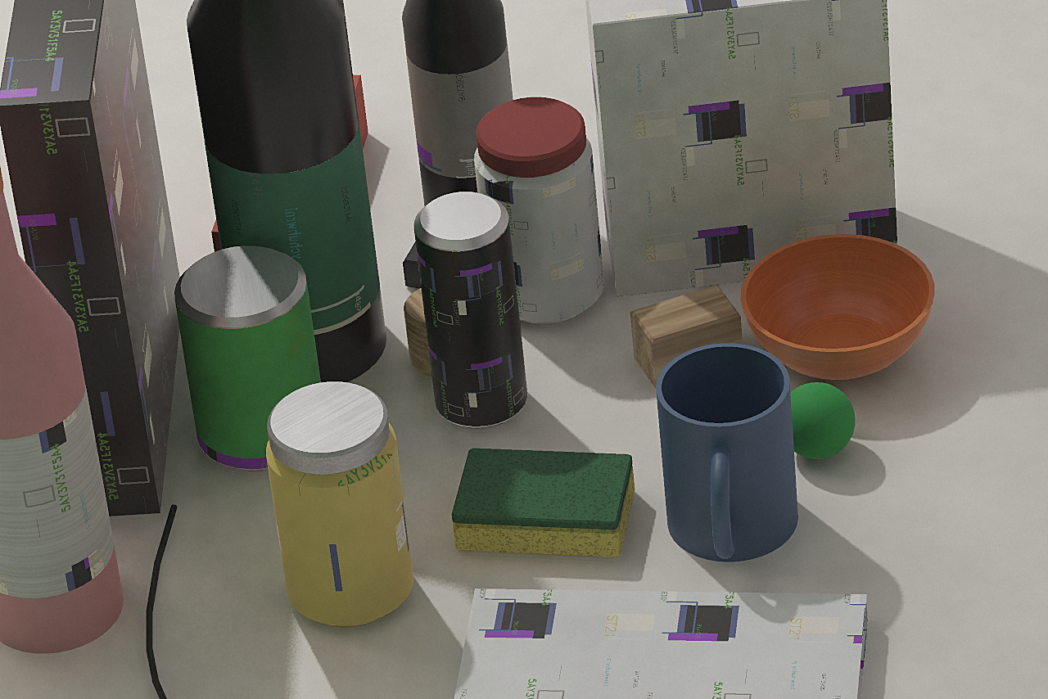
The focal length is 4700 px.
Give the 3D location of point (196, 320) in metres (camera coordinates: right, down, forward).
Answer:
(-0.181, -0.016, 2.597)

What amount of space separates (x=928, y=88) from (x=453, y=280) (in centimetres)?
43.2

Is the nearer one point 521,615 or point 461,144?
point 521,615

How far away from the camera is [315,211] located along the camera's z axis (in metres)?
2.64

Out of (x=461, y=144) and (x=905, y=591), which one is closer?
(x=905, y=591)

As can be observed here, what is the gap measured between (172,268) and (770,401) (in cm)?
39.5

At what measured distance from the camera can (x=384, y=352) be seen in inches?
107.66

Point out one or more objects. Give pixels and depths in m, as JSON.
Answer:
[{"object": "block", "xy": [682, 327], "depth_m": 2.669}, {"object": "ball", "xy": [820, 420], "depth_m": 2.596}]

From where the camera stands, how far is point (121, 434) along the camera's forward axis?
2.60 metres

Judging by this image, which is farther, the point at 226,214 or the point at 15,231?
the point at 15,231

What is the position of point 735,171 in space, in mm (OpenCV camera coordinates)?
(122, -103, 2709)

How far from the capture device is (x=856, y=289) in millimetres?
2720

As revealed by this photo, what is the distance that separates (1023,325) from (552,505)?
1.048 ft

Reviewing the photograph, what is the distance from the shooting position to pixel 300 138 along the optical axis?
2.60 metres

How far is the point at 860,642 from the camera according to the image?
247.2cm

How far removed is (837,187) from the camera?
107.17 inches

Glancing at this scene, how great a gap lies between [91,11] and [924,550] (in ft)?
1.76

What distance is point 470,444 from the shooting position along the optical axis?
266.1cm
